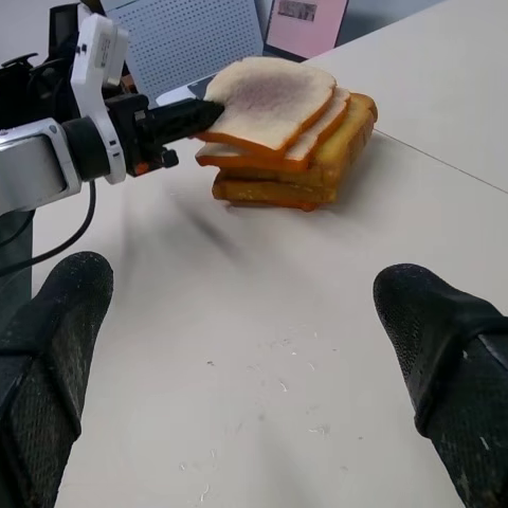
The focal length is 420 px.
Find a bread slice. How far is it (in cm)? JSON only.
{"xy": [273, 97], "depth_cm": 38.3}
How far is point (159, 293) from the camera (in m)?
0.345
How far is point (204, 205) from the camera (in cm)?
42.3
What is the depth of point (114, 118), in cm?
32.8
